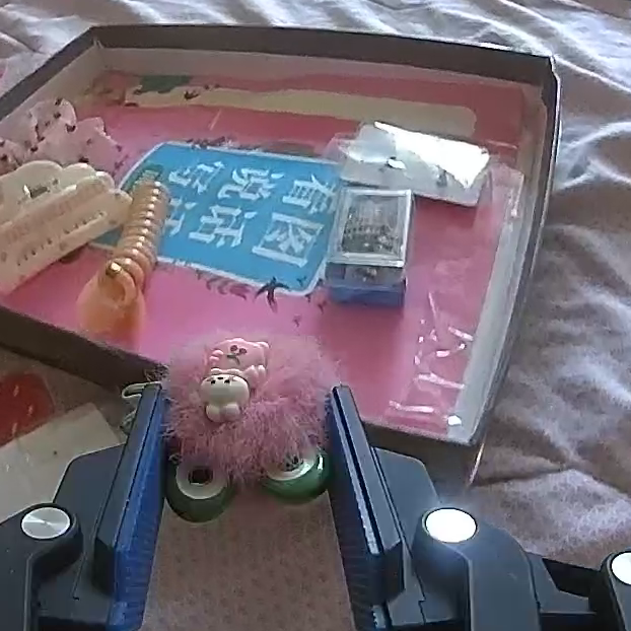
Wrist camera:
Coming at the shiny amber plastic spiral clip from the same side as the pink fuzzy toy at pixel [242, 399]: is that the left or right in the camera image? Right.
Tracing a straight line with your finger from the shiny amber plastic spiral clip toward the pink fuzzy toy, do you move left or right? Right.
